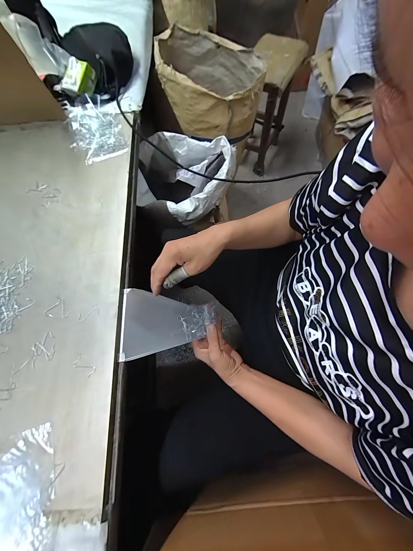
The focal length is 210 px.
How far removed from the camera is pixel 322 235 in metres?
0.280

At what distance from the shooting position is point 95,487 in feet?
0.893

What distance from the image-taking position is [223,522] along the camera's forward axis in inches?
13.92

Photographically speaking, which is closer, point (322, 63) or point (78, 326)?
point (78, 326)

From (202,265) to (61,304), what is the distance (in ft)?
0.819

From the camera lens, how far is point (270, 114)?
1.163m

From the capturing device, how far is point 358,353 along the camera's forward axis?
223 mm

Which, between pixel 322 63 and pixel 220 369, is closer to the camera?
pixel 220 369

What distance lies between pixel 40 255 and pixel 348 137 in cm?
127.2

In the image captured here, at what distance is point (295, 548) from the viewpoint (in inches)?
11.48

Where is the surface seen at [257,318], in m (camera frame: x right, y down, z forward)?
(0.119, 0.099, 0.481)

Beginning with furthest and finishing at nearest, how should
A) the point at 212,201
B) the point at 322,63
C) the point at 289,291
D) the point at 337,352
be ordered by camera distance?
the point at 322,63
the point at 212,201
the point at 289,291
the point at 337,352

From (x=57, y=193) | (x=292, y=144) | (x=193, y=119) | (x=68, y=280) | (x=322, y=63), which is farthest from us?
(x=292, y=144)

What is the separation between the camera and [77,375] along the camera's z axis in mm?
317

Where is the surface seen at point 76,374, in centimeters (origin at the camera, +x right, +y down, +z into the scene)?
(-19.4, 14.9, 31.7)

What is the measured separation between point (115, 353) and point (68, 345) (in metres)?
0.075

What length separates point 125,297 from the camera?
0.364 metres

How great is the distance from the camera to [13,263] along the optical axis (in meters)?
0.387

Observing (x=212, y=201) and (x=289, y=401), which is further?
(x=212, y=201)

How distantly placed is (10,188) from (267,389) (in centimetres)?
65.7

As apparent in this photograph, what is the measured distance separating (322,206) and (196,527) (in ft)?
1.771

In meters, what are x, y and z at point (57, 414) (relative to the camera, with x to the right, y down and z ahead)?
(-0.211, 0.197, 0.301)

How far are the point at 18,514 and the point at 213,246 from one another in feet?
1.396
